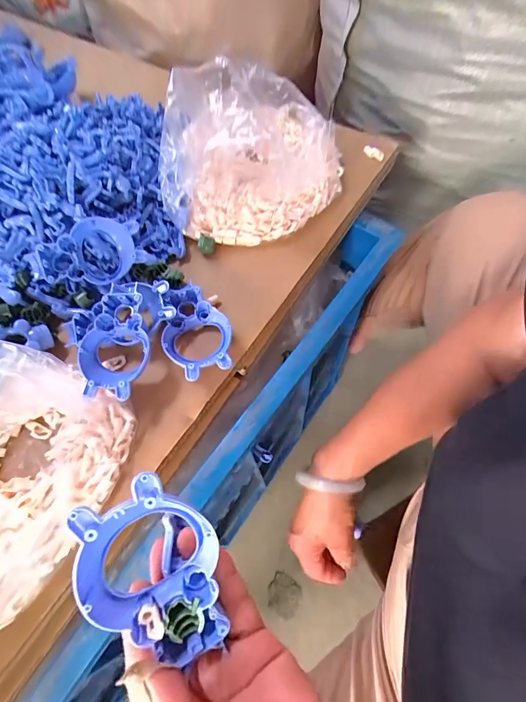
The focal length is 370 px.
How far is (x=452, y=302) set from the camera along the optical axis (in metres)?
0.487

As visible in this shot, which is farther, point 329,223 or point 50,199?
point 329,223

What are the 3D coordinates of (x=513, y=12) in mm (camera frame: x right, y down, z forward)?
(256, -347, 376)

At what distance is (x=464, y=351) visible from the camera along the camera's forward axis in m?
0.310

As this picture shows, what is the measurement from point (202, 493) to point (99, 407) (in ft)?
0.367

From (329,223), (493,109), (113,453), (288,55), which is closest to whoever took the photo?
(113,453)

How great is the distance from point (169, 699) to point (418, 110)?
0.631 meters

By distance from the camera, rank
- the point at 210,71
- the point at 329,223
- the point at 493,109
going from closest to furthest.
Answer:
the point at 210,71 < the point at 329,223 < the point at 493,109

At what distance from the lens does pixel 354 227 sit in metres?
0.426

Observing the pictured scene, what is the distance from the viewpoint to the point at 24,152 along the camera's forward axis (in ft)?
1.204

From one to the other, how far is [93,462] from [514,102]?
0.608 meters

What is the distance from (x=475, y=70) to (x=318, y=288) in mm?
311

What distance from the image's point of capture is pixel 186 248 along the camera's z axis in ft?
1.260

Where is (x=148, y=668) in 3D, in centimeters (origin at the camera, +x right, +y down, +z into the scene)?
(-5.0, 13.9, 16.1)

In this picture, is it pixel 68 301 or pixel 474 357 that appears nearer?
pixel 474 357

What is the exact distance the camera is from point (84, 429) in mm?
306

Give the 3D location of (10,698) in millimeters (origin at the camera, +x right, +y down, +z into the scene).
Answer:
(-173, 237, 251)

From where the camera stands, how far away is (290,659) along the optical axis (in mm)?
183

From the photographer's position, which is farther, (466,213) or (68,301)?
(466,213)

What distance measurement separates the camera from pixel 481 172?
0.531 m

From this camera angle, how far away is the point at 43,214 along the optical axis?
0.350 m

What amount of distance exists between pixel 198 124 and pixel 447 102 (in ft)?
1.080
